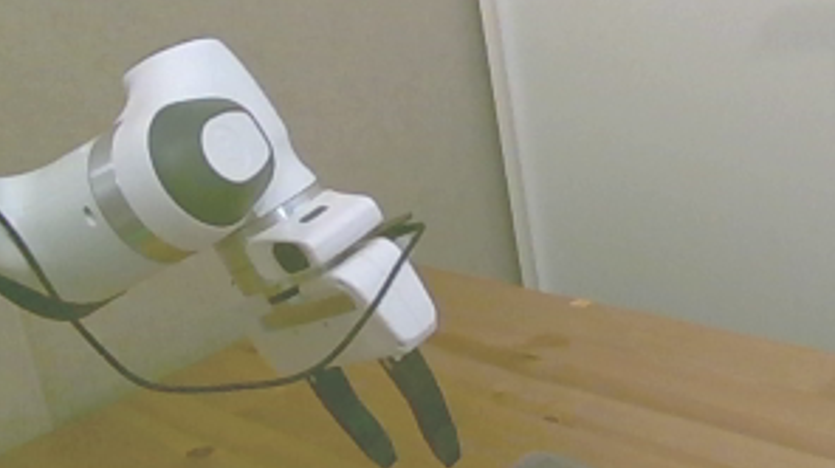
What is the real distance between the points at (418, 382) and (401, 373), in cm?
1.7
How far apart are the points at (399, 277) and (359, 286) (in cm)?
3.0
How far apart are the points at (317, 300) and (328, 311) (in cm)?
1.3
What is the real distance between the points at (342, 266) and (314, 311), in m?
0.08
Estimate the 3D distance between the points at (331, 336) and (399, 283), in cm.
8.6
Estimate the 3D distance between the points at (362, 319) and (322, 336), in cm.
6.2
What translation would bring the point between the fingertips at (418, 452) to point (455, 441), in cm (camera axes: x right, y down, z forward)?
3.1, -1.7, -3.2
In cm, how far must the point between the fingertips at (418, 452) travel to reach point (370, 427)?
4.9
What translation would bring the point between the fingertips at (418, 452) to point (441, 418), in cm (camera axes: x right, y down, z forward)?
2.2, -3.5, -3.9
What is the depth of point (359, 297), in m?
0.75
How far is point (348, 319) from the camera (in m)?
0.78
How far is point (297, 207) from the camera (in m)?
0.79
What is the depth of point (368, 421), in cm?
87.3
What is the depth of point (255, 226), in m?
0.78
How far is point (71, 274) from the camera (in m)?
0.70
